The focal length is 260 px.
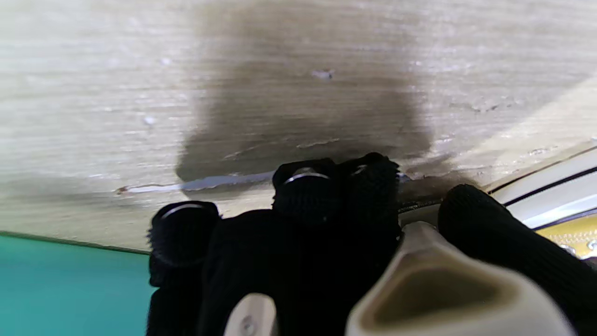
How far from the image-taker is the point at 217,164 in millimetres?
87

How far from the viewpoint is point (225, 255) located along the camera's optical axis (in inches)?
2.93

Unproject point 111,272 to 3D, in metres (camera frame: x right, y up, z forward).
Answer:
(-0.109, -0.060, 0.142)

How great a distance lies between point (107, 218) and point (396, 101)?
130mm

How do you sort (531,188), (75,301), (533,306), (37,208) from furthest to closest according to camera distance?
(531,188) → (75,301) → (37,208) → (533,306)

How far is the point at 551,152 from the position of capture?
0.427 feet

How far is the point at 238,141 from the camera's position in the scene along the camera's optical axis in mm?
77

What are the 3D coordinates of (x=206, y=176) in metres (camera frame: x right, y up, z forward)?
(-0.036, -0.004, 0.093)

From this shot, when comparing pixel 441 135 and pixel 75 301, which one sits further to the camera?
pixel 75 301

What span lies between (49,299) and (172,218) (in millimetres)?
83

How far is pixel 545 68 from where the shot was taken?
0.069 metres

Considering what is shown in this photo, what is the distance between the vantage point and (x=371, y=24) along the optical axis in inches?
1.93

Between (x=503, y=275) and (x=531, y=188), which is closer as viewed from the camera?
(x=503, y=275)

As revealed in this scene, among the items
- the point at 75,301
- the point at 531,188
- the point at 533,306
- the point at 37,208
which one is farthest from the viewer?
the point at 531,188

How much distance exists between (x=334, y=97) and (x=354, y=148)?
0.105 feet

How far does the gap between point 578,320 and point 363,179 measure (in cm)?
6.5

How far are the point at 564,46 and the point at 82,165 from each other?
13.5 centimetres

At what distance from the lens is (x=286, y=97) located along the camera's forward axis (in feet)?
0.207

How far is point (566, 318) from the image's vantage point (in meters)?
0.062

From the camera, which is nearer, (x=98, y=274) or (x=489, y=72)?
(x=489, y=72)

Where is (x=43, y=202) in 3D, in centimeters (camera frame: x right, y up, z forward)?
(-9.5, -1.3, 9.1)

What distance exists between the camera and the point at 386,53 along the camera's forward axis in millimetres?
56

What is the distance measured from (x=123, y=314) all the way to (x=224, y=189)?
10.4cm
